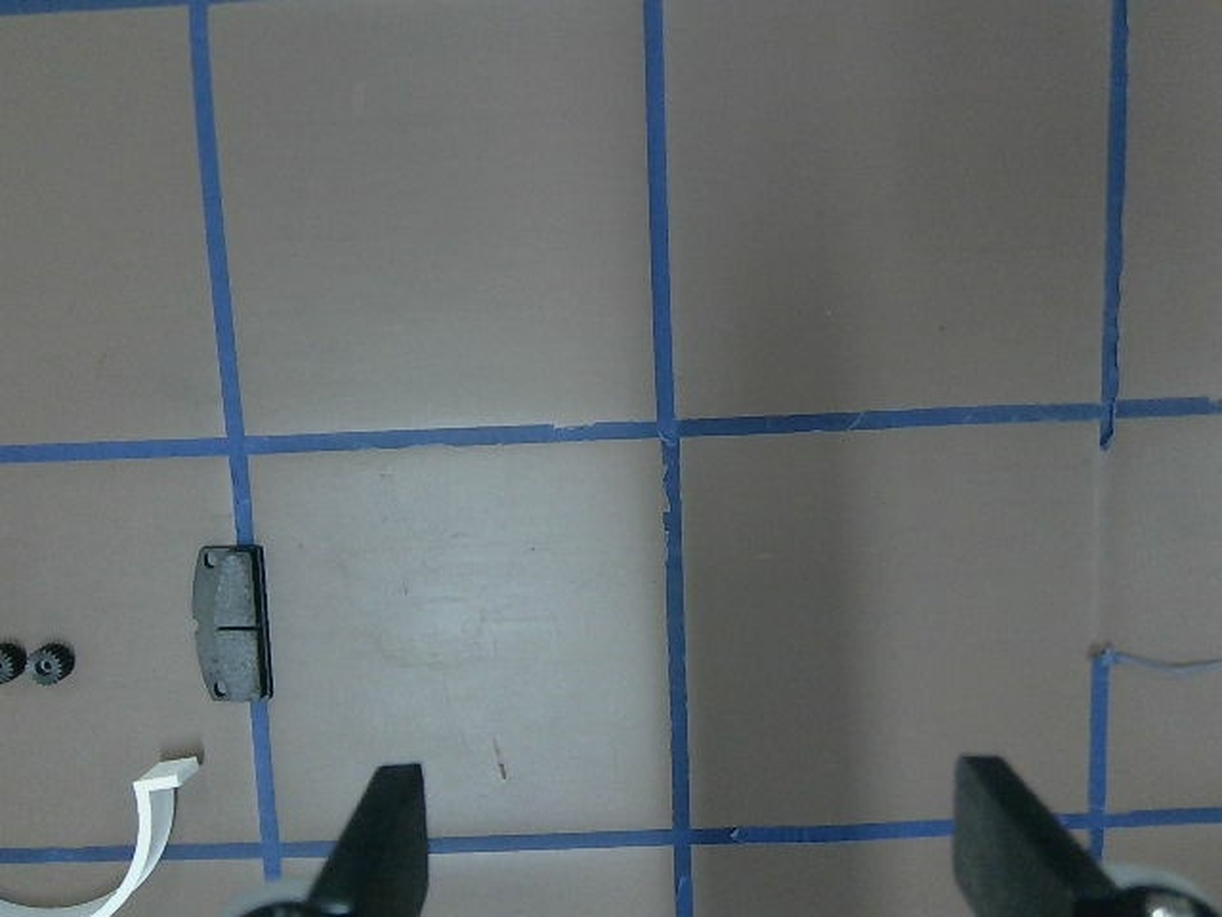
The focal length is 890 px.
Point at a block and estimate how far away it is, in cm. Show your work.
Position in the image: (235, 619)
Opposite edges: (224, 544), (236, 702)
Size in pixels = sqrt((236 - 224)^2 + (702 - 544)^2) = 158 px
Physical size ≈ 9.2 cm
Depth = focal length * physical size / size in pixels = 890 * 9.2 / 158 = 51.8 cm
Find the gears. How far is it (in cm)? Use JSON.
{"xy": [35, 661], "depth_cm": 50.6}
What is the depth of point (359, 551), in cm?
50.3
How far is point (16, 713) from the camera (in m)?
0.520
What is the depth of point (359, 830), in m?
0.127
